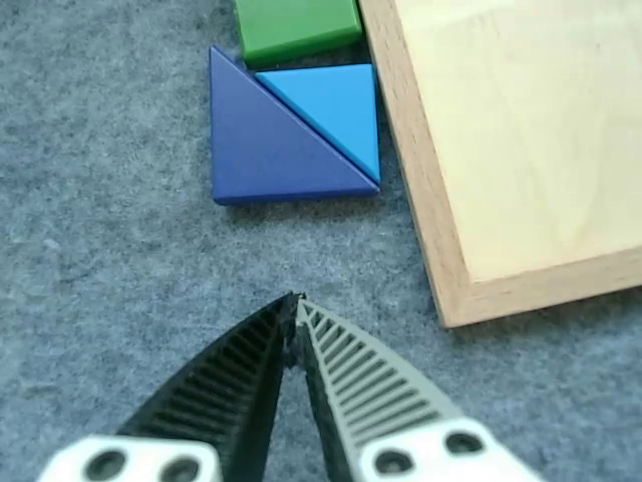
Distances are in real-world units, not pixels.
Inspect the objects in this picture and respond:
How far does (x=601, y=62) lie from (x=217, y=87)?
10.7 centimetres

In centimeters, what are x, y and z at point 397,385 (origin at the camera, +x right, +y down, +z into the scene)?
(1.5, 2.8, 8.9)

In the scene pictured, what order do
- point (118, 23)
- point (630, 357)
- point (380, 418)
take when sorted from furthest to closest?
1. point (118, 23)
2. point (630, 357)
3. point (380, 418)

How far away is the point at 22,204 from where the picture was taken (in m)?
0.145

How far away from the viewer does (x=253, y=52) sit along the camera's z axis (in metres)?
0.130

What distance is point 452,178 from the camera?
0.127 metres

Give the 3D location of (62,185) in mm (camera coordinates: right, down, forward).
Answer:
(-82, -18, 144)

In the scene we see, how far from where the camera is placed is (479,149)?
5.00 inches

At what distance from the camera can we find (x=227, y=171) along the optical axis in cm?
12.8

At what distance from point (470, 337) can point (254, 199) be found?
2.83 inches

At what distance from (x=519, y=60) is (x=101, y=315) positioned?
14.4 cm

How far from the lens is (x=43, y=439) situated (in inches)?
5.51

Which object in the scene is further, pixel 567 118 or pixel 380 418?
pixel 567 118

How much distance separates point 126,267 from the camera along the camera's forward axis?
140 millimetres

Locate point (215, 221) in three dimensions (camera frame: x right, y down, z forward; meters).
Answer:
(-0.032, -0.006, 0.137)

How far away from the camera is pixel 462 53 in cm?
12.9

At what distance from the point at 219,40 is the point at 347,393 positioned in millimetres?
112

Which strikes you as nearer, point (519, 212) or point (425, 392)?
point (425, 392)

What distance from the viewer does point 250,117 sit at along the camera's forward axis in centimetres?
12.8

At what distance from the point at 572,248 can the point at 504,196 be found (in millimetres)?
22

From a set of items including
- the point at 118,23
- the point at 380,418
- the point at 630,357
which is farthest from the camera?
the point at 118,23

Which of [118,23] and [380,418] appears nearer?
[380,418]

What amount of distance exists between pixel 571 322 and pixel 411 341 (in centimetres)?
4.3
